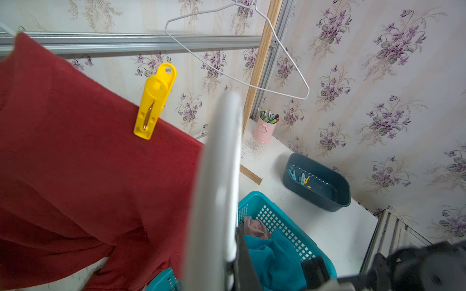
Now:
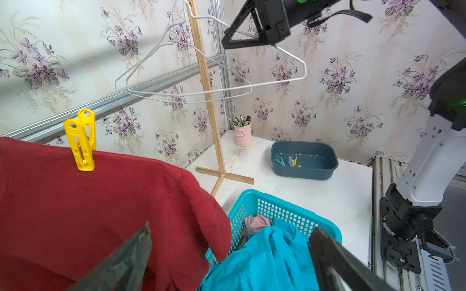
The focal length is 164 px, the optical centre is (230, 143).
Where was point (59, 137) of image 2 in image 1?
[89, 58]
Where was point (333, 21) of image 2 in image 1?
[417, 58]
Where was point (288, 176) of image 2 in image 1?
[294, 191]
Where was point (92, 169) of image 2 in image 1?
[148, 137]
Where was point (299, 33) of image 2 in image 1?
[372, 53]
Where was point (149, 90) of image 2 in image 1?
[193, 46]
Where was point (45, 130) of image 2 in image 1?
[79, 45]
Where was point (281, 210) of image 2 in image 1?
[282, 225]
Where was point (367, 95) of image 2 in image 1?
[410, 149]
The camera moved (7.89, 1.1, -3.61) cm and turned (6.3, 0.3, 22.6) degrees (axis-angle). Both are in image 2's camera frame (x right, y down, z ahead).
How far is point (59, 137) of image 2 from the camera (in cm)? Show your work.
Match in image 1: (89, 58)
Lens distortion: small, but non-square pixels can throw off triangulation
Depth: about 43.1 cm
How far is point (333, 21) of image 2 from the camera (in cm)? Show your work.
Match in image 1: (417, 58)
Lens distortion: small, but non-square pixels can throw off triangulation
Depth: about 56.7 cm
